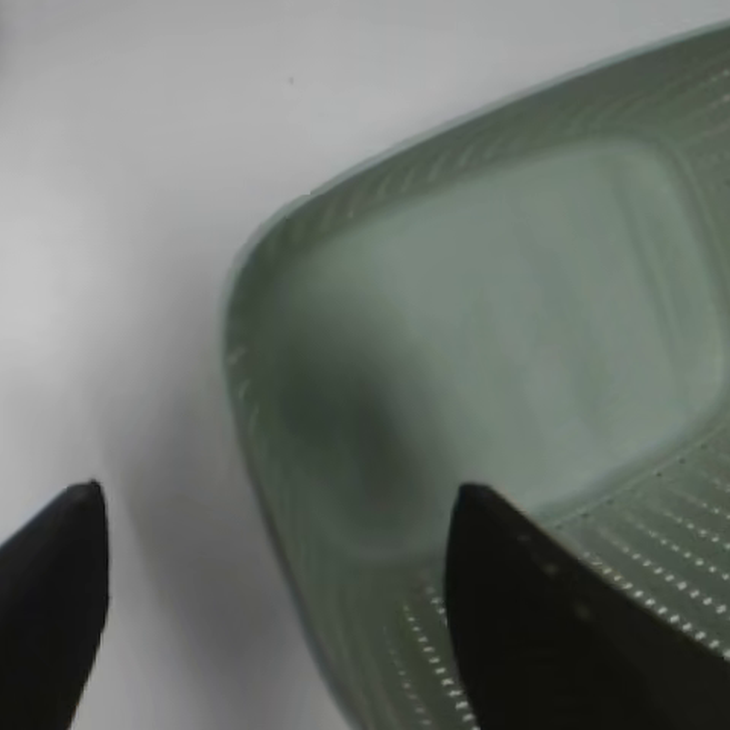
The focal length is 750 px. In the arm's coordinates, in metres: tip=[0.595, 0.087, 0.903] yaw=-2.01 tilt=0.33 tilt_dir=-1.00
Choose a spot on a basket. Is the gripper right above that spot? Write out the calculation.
Basket: pixel (507, 307)
Going straight down, the gripper lands at: (199, 399)
Error right in the image ≈ 0.108 m
Error up in the image ≈ 0.031 m
Image right, in the arm's axes = (cos(yaw), sin(yaw)) = (cos(-2.01), sin(-2.01)) = (-0.425, -0.905)
Image up, in the arm's axes = (-sin(yaw), cos(yaw)) = (0.905, -0.425)
Move = error right × image right + error up × image up = 0.108 × (-0.425, -0.905) + 0.031 × (0.905, -0.425) = (-0.018, -0.111) m
Goal = tip + move = (0.595, 0.087) + (-0.018, -0.111) = (0.577, -0.024) m
Length of the move = √((-0.018)² + (-0.111)²) = 0.112 m
Lined up (within 0.02 m)? 0.112 ≥ 0.02, so no
